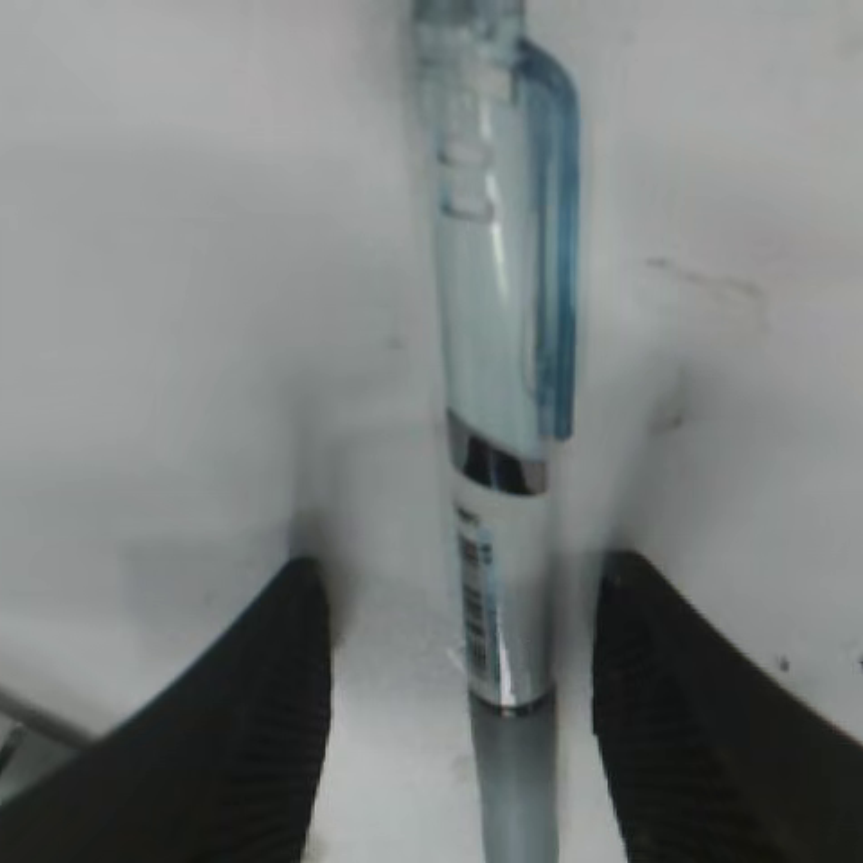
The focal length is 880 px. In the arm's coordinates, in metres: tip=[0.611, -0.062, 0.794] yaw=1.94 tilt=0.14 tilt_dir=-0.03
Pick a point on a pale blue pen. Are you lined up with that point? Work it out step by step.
Pale blue pen: at (500, 103)
Going straight down, the gripper lands at: (456, 581)
Offset right in the picture ≈ 0.004 m
Offset up in the picture ≈ 0.065 m
Picture right, in the arm's axes = (cos(yaw), sin(yaw)) = (cos(1.94), sin(1.94)) = (-0.361, 0.933)
Picture up, in the arm's axes = (-sin(yaw), cos(yaw)) = (-0.933, -0.361)
Move = offset right × picture right + offset up × picture up = 0.004 × (-0.361, 0.933) + 0.065 × (-0.933, -0.361) = (-0.062, -0.020) m
Goal = tip + move = (0.611, -0.062) + (-0.062, -0.020) = (0.549, -0.082) m
Distance to move = √((-0.062)² + (-0.020)²) = 0.065 m
Lined up (within 0.02 m)? 0.065 ≥ 0.02, so no
